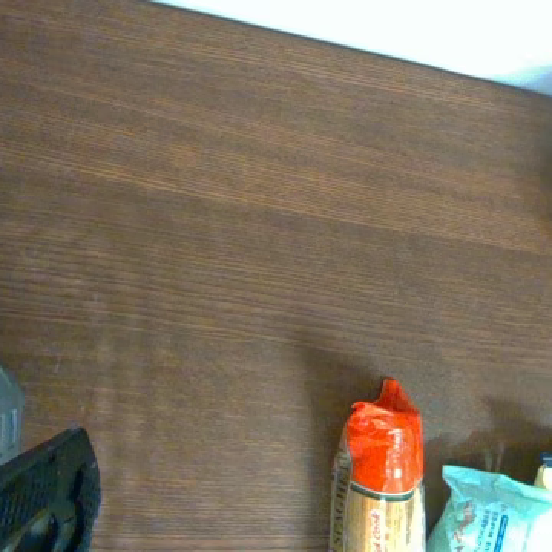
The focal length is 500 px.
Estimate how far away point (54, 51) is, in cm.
37.3
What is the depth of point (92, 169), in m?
0.370
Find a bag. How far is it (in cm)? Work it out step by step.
Location: (379, 465)
Edge pixels: (335, 465), (422, 465)
Span in the image = 422 - 335 = 87 px
Actual span: about 6.1 cm
Depth = focal length * actual span / span in the image = 500 * 6.1 / 87 = 35.1 cm
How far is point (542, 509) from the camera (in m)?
0.367
